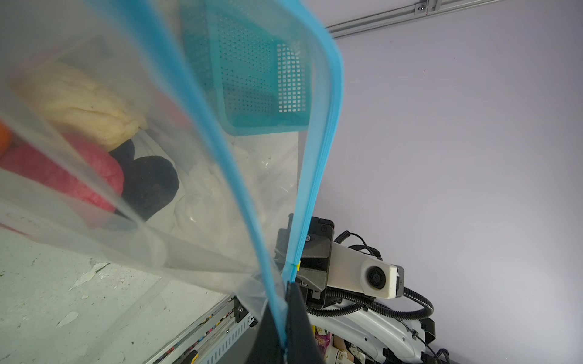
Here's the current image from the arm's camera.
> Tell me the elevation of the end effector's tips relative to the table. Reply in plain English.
The tips are 28.9 cm up.
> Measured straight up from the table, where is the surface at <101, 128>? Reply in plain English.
Its height is 8.8 cm.
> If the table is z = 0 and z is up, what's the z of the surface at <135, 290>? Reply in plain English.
It's 0.0 cm up.
